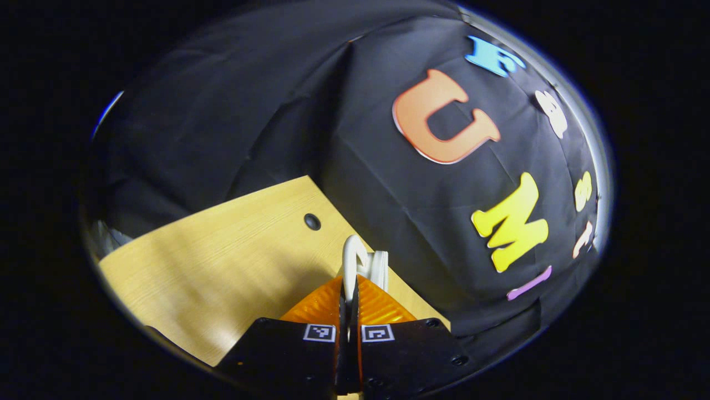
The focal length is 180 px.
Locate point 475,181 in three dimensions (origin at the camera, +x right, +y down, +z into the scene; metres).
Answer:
(0.348, -0.068, 0.414)

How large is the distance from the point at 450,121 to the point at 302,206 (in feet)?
1.569

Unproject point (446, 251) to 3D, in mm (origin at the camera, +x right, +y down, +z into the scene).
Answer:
(299, 183, 495)

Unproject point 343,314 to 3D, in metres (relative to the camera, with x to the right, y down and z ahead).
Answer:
(-0.006, 0.073, 0.082)

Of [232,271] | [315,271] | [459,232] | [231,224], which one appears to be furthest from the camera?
[459,232]

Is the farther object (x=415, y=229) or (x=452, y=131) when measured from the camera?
(x=415, y=229)

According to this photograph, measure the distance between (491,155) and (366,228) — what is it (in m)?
0.468

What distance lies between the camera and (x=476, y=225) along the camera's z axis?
44.6 centimetres

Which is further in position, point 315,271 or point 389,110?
point 389,110

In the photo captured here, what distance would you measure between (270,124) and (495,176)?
0.710 meters

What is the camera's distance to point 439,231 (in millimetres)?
482

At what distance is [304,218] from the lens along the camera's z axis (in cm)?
41.6

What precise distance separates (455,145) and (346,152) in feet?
1.008

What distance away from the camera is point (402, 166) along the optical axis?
17.87 inches

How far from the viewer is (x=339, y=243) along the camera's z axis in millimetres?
456

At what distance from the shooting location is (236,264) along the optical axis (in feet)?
0.710

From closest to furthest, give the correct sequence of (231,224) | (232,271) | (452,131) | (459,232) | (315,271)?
1. (232,271)
2. (231,224)
3. (315,271)
4. (452,131)
5. (459,232)

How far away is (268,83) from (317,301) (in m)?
0.512

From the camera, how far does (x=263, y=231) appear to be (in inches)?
11.90

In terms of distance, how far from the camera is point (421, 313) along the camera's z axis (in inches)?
20.03

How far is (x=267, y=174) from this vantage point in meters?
0.556

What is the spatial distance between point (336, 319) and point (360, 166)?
1.460ft
